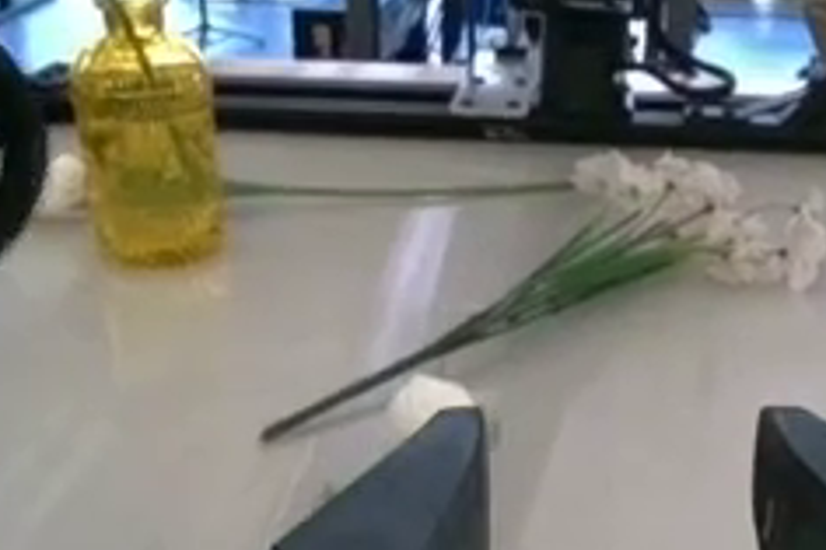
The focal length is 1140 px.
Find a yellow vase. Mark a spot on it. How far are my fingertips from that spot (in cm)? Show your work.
Where the fingertips would meet: pixel (624, 465), depth ~ 11.0 cm
Yellow vase: pixel (145, 120), depth ~ 51.8 cm
Forward = object depth - fingertip depth = 51.8 - 11.0 = 40.8 cm
Right of the fingertips ~ -18.1 cm
Down from the fingertips ~ -8.6 cm
Straight-line distance = sqrt(forward**2 + right**2 + down**2) = sqrt(40.8**2 + (-18.1)**2 + (-8.6)**2) = 45.5 cm
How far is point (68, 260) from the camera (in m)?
0.55
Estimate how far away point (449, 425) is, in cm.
10.3
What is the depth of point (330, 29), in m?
2.54
